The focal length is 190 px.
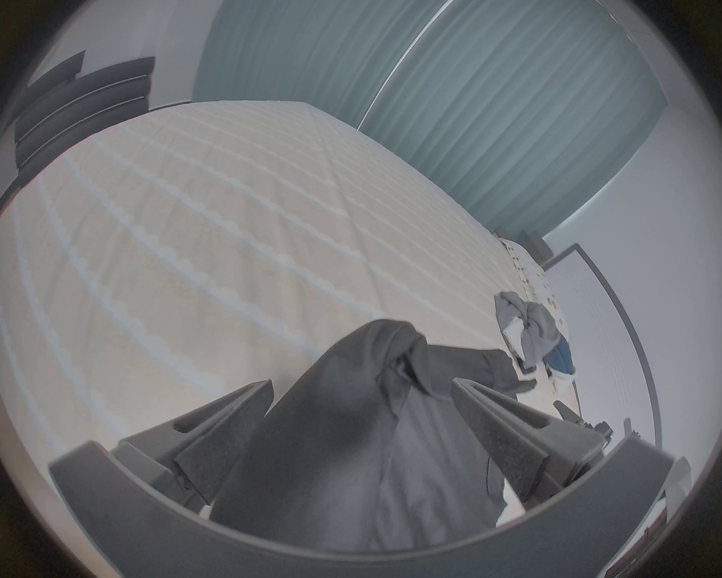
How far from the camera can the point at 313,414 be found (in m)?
0.143

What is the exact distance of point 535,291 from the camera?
0.765m

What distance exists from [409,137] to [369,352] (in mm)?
1408

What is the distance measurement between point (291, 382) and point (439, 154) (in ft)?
4.838

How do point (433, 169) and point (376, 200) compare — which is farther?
point (433, 169)

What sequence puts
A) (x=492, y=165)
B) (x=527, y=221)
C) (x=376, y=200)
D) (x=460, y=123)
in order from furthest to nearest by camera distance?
1. (x=527, y=221)
2. (x=492, y=165)
3. (x=460, y=123)
4. (x=376, y=200)

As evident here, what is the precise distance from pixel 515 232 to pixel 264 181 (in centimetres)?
189.6

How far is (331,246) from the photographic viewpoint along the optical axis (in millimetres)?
273

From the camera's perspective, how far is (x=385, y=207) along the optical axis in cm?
43.3

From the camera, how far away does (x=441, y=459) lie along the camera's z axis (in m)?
0.176

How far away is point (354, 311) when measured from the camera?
0.768ft

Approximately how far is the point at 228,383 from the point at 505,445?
0.181 m

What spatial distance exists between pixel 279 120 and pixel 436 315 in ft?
2.351

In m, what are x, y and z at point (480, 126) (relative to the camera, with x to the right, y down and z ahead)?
(0.759, -1.025, 0.878)

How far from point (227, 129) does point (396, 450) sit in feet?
2.144

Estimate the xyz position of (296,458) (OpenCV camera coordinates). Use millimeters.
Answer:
(-49, 132, 118)

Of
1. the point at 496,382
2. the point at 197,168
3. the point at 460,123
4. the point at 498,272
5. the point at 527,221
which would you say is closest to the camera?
the point at 197,168

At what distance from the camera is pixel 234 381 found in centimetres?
13.5

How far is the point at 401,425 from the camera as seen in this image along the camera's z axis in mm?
181

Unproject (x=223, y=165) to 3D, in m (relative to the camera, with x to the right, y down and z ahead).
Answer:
(-0.228, -0.209, 0.251)

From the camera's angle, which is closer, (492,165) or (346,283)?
(346,283)

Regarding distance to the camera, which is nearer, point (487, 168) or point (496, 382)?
point (496, 382)

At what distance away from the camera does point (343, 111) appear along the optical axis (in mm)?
1007
